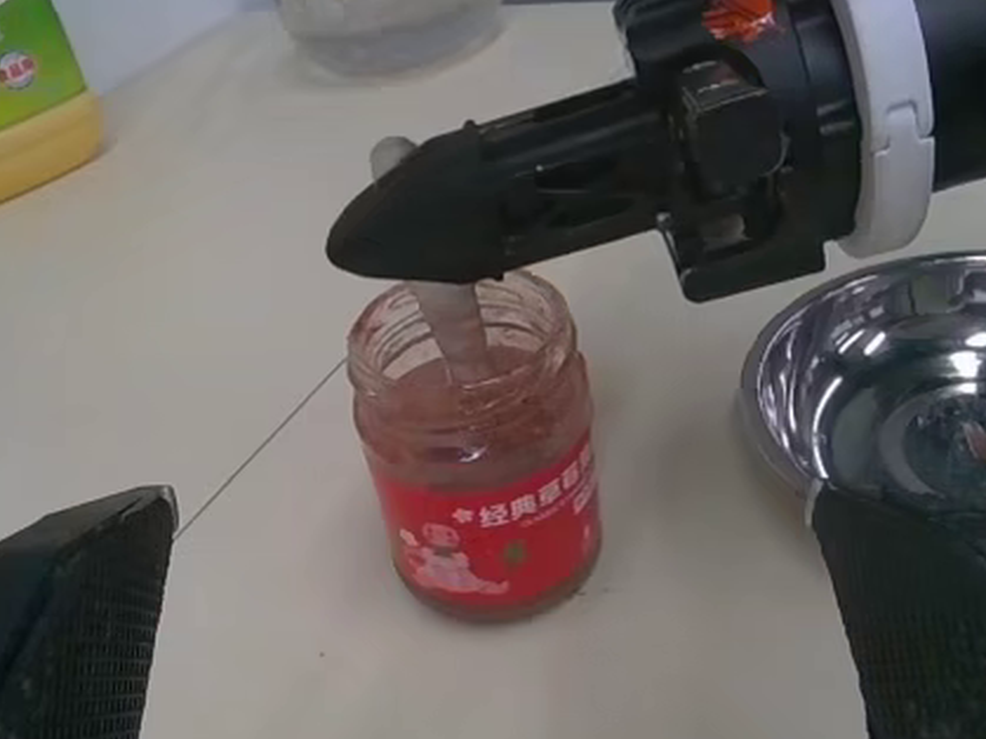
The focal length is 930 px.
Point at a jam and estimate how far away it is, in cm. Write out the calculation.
Location: (478, 462)
Endpoints: (366, 460), (591, 437)
Span in the image = √((591 - 366)² + (460 - 437)²) = 226 px
True span ≈ 5.3 cm
Depth = focal length × true span / span in the image = 930 × 5.3 / 226 = 21.8 cm
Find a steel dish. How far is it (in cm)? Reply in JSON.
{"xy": [984, 365], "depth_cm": 26.4}
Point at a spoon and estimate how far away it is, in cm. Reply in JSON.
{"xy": [455, 333], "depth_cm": 21.0}
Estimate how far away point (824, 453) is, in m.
0.257
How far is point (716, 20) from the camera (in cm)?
16.2
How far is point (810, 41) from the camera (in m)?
0.159
